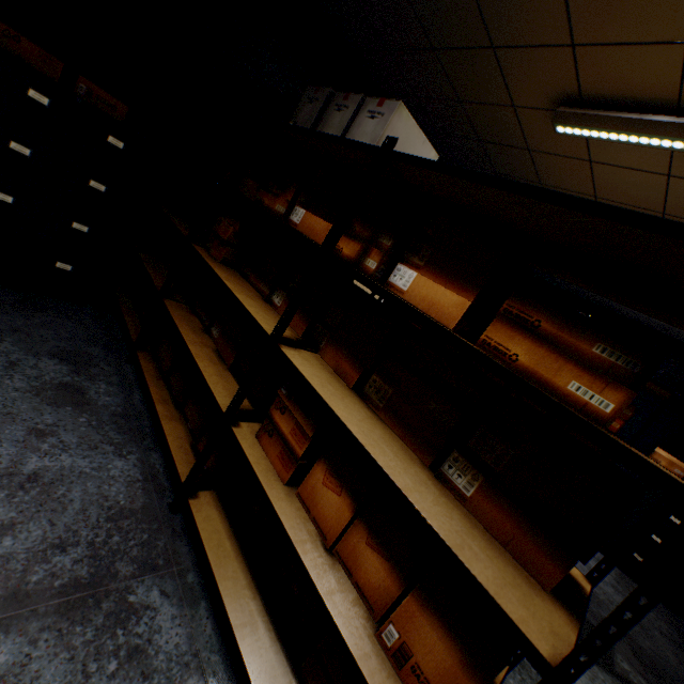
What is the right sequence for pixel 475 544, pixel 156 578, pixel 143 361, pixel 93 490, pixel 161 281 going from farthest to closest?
pixel 161 281 → pixel 143 361 → pixel 93 490 → pixel 156 578 → pixel 475 544

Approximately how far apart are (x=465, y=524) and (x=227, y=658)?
3.28 ft

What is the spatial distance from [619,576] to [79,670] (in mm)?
5387

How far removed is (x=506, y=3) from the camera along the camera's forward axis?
1.82 meters

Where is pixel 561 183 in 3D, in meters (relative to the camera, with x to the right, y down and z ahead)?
(1.95, -1.41, 3.04)

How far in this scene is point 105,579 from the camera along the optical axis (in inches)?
47.5

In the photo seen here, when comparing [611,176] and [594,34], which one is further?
[611,176]

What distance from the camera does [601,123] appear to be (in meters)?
2.04

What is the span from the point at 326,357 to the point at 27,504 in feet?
4.12

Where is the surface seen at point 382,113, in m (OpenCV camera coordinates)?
(0.18, -1.03, 1.54)

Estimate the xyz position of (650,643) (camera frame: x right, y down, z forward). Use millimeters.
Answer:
(2733, 2676, 3031)

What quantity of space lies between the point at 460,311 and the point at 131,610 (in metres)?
1.53

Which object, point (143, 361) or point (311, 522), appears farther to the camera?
point (143, 361)

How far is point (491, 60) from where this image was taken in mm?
2230

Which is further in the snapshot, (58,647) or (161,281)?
(161,281)

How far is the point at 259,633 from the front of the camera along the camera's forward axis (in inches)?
48.3

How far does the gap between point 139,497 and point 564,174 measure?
3.76 metres

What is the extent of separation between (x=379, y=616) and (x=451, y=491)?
0.42 meters

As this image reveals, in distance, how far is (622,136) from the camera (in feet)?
6.59

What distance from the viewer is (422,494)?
960mm

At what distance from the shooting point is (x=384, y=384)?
1.33m

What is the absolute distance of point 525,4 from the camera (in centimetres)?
176

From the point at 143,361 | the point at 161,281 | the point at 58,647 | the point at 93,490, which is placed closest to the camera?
the point at 58,647
